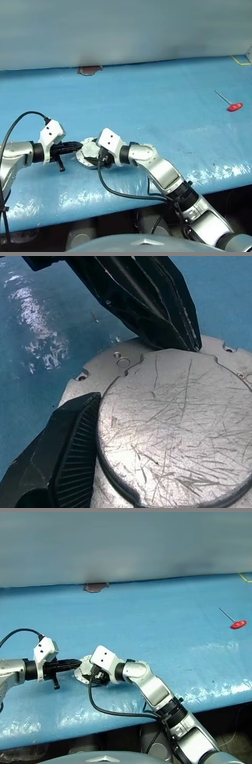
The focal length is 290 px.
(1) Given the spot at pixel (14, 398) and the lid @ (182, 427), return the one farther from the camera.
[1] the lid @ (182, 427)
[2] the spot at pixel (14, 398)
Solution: 2
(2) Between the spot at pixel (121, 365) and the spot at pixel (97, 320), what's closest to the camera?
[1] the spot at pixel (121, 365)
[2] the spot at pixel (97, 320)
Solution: 1
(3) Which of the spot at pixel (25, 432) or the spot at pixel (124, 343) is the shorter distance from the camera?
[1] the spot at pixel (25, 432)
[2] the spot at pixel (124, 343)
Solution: 2
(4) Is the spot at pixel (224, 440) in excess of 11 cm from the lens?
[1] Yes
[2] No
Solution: 2
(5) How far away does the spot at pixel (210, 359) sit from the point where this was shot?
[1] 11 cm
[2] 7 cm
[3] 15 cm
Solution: 1
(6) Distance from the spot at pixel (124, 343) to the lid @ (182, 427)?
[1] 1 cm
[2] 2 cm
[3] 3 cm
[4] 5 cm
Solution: 4
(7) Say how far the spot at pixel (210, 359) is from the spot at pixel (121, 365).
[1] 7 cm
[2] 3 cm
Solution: 2
